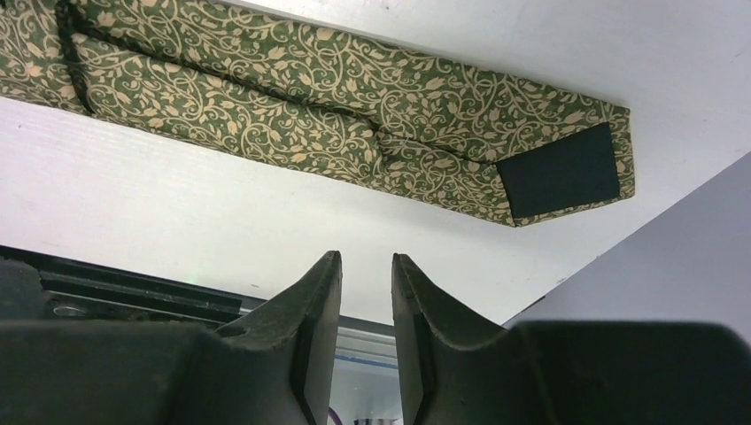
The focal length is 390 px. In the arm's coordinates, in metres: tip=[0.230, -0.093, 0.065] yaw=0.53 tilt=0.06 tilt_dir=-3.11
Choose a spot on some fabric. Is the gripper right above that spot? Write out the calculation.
Fabric: pixel (305, 97)
Going straight down, the gripper lands at: (370, 176)
Gap right in the picture ≈ -0.028 m
Gap up in the picture ≈ 0.036 m
Picture right, in the arm's axes = (cos(yaw), sin(yaw)) = (cos(0.53), sin(0.53)) = (0.863, 0.506)
Picture up, in the arm's axes = (-sin(yaw), cos(yaw)) = (-0.506, 0.863)
Move = gap right * picture right + gap up * picture up = -0.028 * (0.863, 0.506) + 0.036 * (-0.506, 0.863) = (-0.042, 0.017) m
Goal = tip + move = (0.230, -0.093) + (-0.042, 0.017) = (0.188, -0.076) m
Distance to move = sqrt((-0.042)^2 + 0.017^2) = 0.045 m
Lined up (within 0.02 m)? 0.045 >= 0.02, so no
